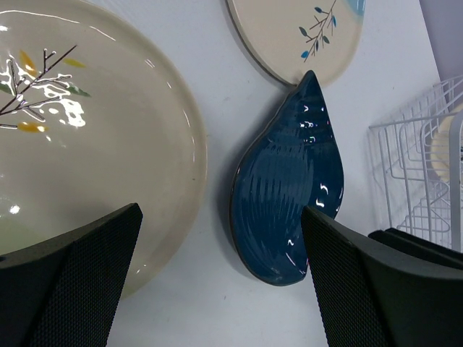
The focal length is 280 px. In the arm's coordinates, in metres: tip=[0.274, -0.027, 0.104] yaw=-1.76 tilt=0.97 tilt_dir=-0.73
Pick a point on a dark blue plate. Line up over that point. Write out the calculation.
Dark blue plate: at (290, 170)
Where the gripper would land: (155, 189)
Error right in the image ≈ 0.131 m
Error up in the image ≈ 0.011 m
Image right, in the arm's axes = (cos(yaw), sin(yaw)) = (cos(-1.76), sin(-1.76)) = (-0.188, -0.982)
Image up, in the arm's axes = (-sin(yaw), cos(yaw)) = (0.982, -0.188)
Move = error right · image right + error up · image up = 0.131 · (-0.188, -0.982) + 0.011 · (0.982, -0.188) = (-0.014, -0.131) m
Goal = tip + move = (0.274, -0.027) + (-0.014, -0.131) = (0.260, -0.158) m
Distance to move = √((-0.014)² + (-0.131)²) = 0.132 m
Lined up before the move (within 0.02 m)? 0.132 ≥ 0.02, so no
